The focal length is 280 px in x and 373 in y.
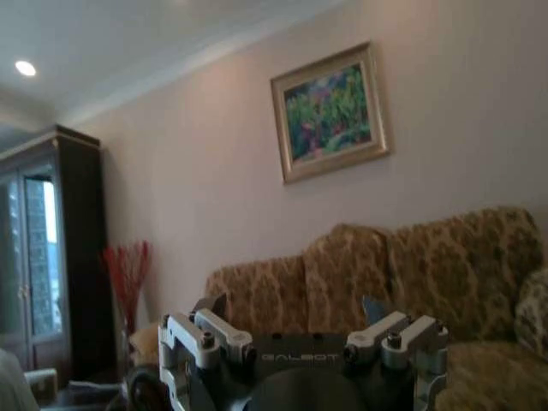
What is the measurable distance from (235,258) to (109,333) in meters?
1.349

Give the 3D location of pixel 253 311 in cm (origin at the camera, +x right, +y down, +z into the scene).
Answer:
(-15.7, 50.4, 185.0)

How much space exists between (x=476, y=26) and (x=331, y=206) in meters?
1.318

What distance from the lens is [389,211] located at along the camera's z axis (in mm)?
1961

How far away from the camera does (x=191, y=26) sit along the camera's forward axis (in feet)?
7.707

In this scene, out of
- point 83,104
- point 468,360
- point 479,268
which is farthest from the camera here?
point 83,104

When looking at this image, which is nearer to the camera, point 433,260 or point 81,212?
point 433,260

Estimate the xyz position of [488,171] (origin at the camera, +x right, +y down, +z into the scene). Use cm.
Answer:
(137.6, -18.5, 179.8)

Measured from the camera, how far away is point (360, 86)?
205.4 centimetres

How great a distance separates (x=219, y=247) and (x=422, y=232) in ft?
4.930

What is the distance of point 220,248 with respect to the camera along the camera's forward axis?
2315mm

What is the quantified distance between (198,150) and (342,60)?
1.313 meters

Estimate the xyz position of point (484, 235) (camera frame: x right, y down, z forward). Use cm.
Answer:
(113.4, 10.4, 151.2)

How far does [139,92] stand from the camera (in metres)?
2.675

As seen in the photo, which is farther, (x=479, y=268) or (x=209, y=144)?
(x=209, y=144)

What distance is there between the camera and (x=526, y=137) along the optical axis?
5.740ft

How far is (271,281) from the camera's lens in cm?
186.7

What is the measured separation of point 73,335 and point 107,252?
21.59 inches

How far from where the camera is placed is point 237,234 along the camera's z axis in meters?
2.280

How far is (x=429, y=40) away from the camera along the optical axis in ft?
6.375

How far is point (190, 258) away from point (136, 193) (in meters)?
0.750

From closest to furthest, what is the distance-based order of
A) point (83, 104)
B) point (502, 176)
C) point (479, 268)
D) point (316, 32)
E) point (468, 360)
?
point (468, 360) → point (479, 268) → point (502, 176) → point (316, 32) → point (83, 104)
